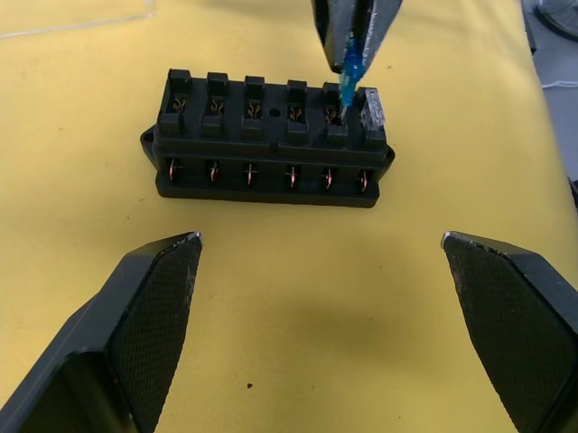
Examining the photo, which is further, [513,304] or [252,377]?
[252,377]

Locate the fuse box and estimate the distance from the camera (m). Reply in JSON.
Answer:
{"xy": [267, 145], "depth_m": 0.126}

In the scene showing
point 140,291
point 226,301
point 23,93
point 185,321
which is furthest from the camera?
point 23,93

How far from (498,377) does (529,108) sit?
17.7cm

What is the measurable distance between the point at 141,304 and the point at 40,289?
0.075 m

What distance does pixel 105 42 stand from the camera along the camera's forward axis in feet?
0.597

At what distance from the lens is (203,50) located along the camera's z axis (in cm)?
18.6

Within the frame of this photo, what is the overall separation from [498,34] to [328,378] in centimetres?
24.5

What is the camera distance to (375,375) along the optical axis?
4.26 inches

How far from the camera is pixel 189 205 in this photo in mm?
137

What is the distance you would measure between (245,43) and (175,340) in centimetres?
16.7

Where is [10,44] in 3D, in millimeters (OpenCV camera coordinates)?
(-138, -84, 173)

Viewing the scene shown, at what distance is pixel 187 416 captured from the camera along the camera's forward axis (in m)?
0.100

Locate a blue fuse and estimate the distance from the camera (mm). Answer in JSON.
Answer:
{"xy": [349, 78], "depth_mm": 99}

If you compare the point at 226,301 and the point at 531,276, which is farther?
the point at 226,301

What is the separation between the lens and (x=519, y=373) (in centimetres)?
6.8

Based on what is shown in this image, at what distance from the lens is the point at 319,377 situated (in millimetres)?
109

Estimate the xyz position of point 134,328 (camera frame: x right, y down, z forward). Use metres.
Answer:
(-0.027, 0.020, 0.061)

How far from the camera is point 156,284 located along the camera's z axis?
0.070 m
